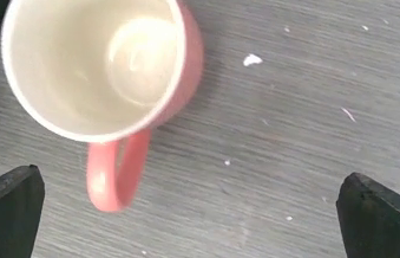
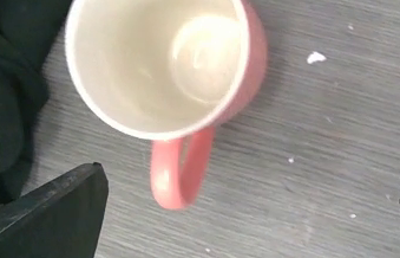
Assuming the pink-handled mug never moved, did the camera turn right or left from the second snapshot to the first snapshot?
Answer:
Right.
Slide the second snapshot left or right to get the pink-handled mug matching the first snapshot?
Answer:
Left.
